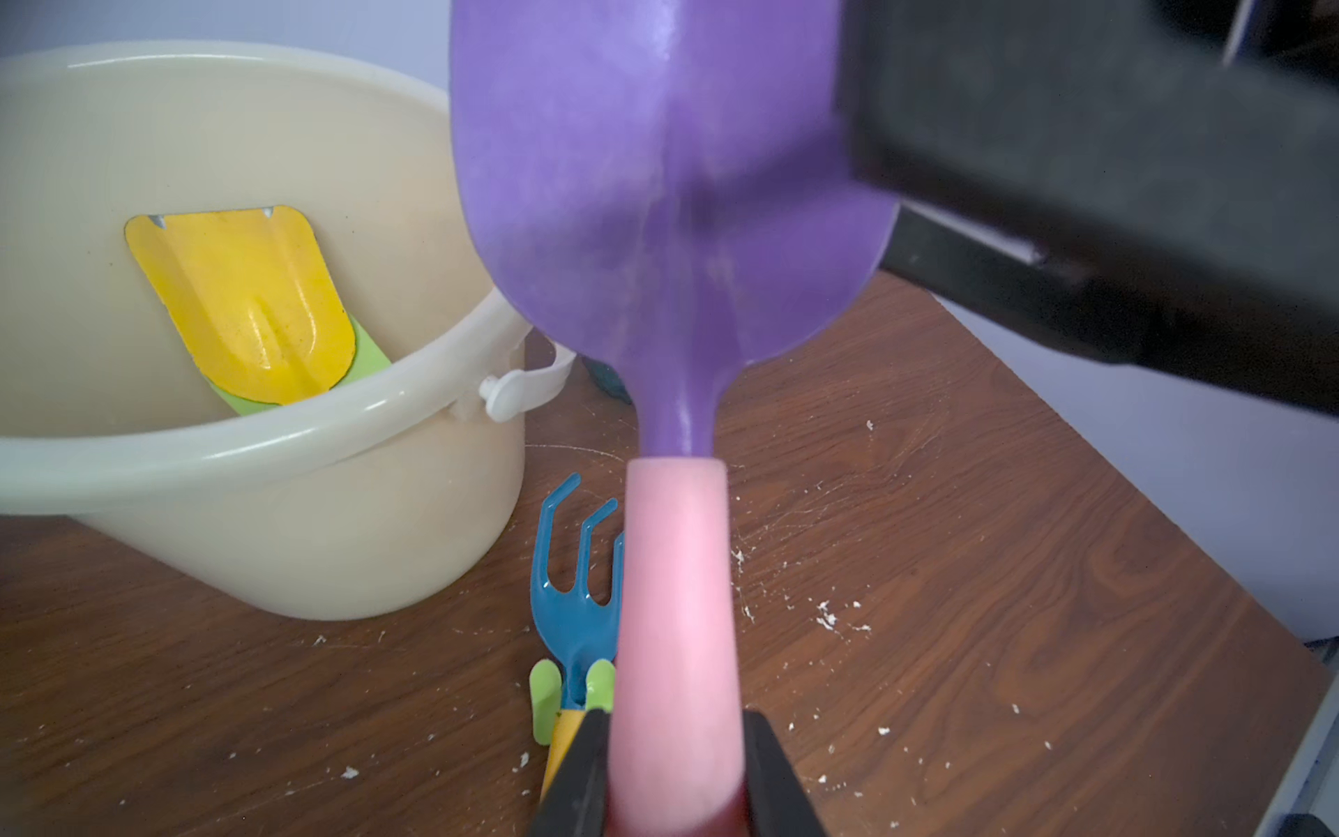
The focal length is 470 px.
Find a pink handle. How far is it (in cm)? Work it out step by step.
Pixel: (676, 725)
Edge pixels: (618, 647), (735, 647)
Size in the image = 735 − 618 = 117 px
Physical size ≈ 1.8 cm
Depth = focal length × physical size / size in the image = 470 × 1.8 / 117 = 7.2 cm
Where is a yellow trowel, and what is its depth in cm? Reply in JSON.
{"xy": [234, 268], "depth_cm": 22.9}
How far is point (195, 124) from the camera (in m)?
0.205
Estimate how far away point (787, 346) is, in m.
0.084
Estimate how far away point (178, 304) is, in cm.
21.9
